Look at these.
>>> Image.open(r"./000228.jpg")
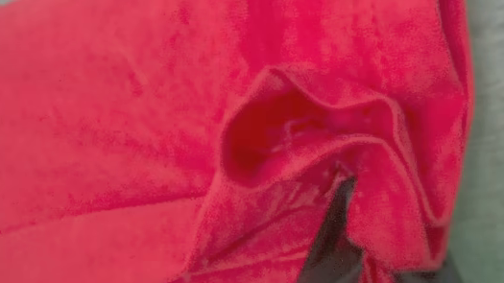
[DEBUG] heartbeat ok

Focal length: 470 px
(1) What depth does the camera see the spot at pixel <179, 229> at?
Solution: approx. 0.108 m
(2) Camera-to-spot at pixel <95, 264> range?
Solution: approx. 0.115 m
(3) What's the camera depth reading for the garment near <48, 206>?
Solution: approx. 0.123 m
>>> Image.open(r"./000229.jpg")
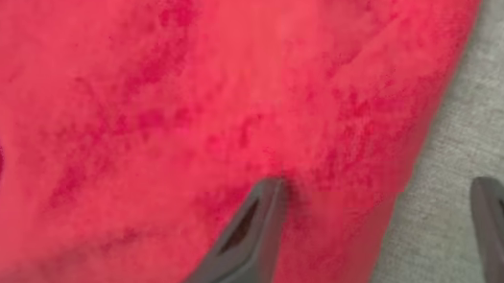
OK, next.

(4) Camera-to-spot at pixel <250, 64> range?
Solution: approx. 0.129 m
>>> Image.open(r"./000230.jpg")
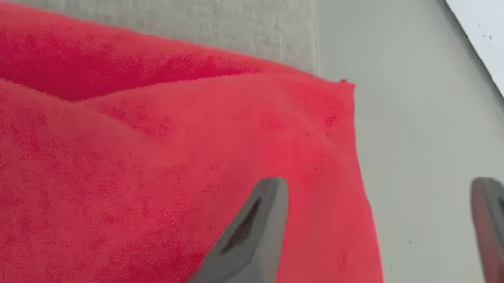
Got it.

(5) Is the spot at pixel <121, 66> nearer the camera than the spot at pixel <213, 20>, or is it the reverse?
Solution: the spot at pixel <121, 66>
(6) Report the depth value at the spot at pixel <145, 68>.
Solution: approx. 0.147 m
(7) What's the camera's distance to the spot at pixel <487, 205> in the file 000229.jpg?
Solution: approx. 0.088 m
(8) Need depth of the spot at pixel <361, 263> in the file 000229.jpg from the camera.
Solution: approx. 0.128 m
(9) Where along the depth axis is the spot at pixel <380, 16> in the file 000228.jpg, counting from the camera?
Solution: approx. 0.089 m
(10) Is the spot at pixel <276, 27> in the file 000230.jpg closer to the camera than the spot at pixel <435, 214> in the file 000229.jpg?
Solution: no
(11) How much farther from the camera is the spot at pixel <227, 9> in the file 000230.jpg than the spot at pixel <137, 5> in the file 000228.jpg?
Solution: 0.077 m
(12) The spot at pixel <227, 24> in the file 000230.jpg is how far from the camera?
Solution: approx. 0.187 m
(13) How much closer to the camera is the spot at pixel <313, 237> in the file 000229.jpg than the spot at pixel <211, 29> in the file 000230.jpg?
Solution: 0.059 m
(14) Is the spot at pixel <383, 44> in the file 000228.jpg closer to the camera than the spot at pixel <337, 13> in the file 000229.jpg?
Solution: yes
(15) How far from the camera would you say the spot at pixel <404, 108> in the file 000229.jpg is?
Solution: approx. 0.115 m
